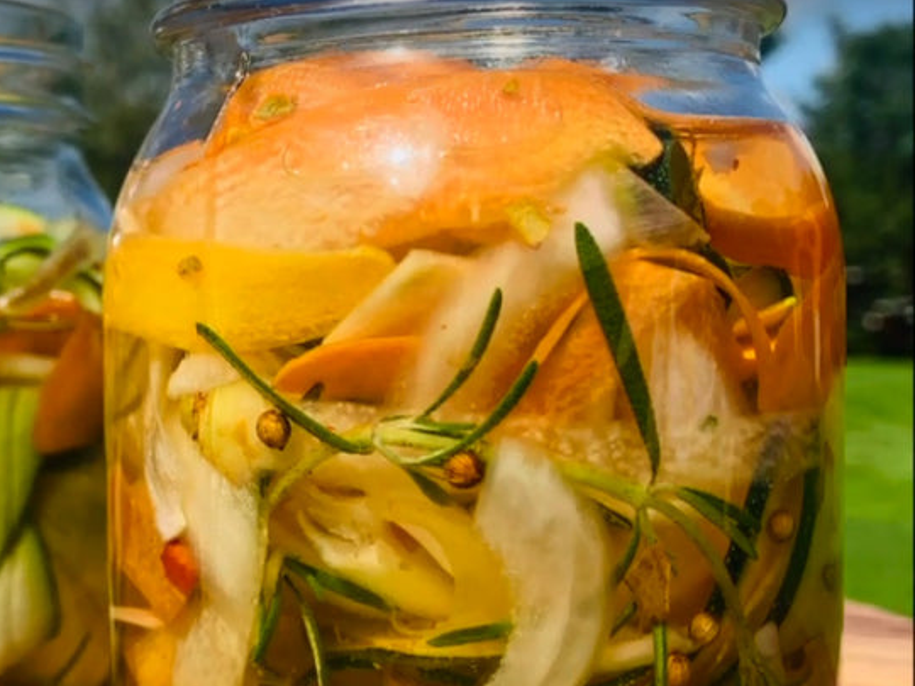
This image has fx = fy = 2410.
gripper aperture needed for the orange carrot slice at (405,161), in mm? 23 millimetres.
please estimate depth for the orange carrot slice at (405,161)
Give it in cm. 33.3 centimetres.
